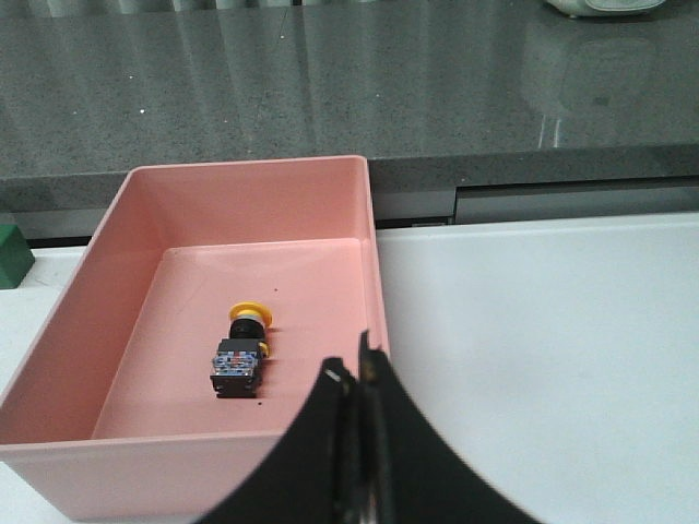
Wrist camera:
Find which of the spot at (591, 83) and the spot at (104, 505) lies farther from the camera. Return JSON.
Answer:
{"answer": "spot at (591, 83)"}
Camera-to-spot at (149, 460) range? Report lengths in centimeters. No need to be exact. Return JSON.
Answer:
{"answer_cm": 31}
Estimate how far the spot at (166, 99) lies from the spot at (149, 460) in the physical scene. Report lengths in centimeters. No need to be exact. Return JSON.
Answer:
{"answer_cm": 51}
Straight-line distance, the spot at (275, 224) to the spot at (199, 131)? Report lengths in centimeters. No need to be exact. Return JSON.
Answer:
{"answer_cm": 15}
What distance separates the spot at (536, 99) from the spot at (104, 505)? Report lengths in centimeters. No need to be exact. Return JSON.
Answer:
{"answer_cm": 60}
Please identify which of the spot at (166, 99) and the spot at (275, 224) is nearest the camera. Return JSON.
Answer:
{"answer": "spot at (275, 224)"}
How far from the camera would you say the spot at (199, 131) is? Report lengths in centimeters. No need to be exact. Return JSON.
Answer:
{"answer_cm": 62}
